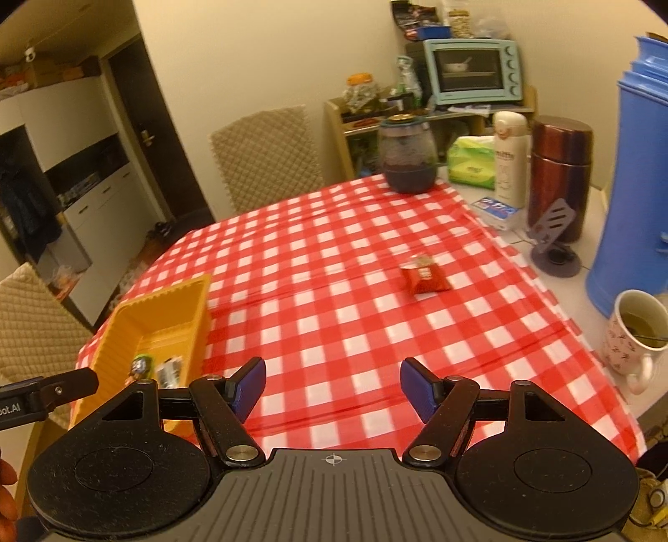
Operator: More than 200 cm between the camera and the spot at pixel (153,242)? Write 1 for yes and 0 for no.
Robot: 1
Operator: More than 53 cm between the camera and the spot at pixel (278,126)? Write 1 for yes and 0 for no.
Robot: 1
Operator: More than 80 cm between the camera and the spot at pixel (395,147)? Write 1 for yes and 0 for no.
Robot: 0
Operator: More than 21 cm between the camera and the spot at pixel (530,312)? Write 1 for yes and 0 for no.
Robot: 1
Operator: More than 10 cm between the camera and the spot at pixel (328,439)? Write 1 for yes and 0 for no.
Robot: 1
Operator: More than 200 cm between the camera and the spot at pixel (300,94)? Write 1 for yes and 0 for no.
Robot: 0
